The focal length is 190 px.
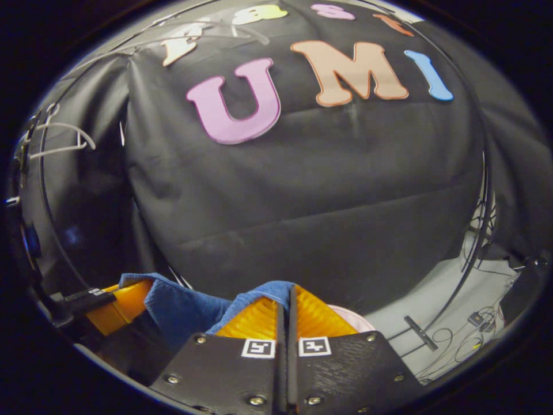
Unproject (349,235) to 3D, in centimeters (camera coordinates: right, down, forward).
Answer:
(22.0, 9.5, 51.7)

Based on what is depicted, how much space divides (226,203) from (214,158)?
15.6 centimetres

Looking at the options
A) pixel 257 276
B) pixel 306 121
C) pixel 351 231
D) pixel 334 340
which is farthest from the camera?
pixel 257 276

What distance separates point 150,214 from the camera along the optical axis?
20.49 inches

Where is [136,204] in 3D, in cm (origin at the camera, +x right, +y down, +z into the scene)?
(-50.6, -1.4, 52.3)

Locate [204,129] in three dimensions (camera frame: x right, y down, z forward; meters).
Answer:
(-0.223, -0.268, 0.488)

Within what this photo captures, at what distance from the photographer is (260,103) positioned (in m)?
0.446

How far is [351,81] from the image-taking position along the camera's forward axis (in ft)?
1.255

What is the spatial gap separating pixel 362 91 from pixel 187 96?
54.6 cm

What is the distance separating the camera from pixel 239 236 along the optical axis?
1.775 feet

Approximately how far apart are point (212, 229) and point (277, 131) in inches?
14.90

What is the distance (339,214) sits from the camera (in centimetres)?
50.2

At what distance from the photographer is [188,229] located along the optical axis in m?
0.550

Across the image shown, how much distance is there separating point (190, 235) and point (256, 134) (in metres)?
0.409

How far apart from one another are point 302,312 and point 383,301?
83.4 cm

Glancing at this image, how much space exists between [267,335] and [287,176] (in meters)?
0.456

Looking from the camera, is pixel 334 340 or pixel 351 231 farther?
pixel 351 231

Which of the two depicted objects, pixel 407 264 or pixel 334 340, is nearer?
pixel 334 340

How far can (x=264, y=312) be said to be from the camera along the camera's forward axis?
3.78 inches

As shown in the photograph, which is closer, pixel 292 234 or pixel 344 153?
pixel 344 153

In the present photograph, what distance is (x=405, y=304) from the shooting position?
69.3 cm

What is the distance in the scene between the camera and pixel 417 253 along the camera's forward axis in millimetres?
547

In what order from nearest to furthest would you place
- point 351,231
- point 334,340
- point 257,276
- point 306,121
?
point 334,340, point 306,121, point 351,231, point 257,276
